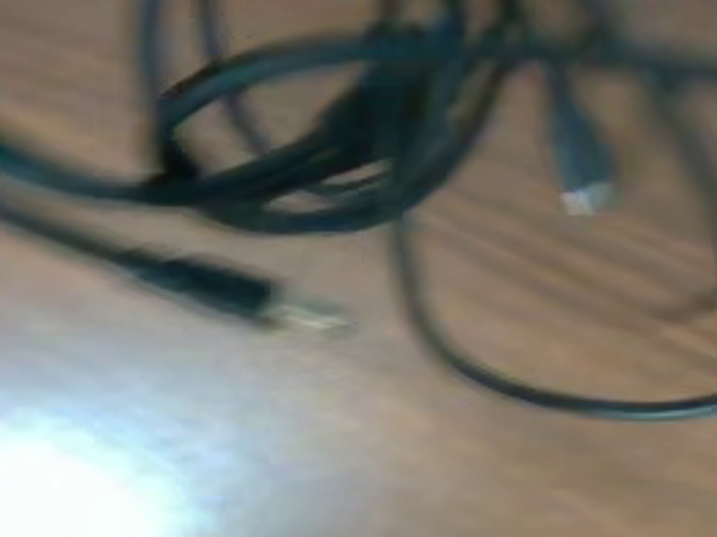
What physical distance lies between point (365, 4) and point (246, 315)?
0.476ft

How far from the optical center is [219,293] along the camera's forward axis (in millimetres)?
414

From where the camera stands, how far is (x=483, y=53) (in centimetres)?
36.2

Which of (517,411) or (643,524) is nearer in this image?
(643,524)

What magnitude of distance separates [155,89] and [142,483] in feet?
0.605

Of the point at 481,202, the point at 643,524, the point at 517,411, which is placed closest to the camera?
the point at 643,524

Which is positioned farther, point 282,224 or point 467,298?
point 282,224

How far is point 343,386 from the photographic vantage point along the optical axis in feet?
1.226

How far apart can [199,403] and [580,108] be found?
0.208m

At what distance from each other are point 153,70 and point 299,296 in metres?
0.145

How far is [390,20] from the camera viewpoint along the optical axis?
38.9 cm

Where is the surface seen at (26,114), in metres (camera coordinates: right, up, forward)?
(-0.166, 0.079, 0.498)

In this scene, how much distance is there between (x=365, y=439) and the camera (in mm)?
364

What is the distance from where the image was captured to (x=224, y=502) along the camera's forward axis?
39.5cm

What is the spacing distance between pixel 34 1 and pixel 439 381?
1.030ft

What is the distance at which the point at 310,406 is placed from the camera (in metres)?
0.380

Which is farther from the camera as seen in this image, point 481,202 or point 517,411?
point 481,202

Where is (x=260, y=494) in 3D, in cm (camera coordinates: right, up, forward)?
(-3.9, -9.5, 38.7)

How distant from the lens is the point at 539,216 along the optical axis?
0.339m

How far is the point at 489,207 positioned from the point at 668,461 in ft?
0.392

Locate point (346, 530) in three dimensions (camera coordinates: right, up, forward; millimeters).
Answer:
(-4, -105, 363)

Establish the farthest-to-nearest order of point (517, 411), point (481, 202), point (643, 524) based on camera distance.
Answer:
point (481, 202) > point (517, 411) > point (643, 524)

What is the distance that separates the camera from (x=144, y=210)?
44.5 cm
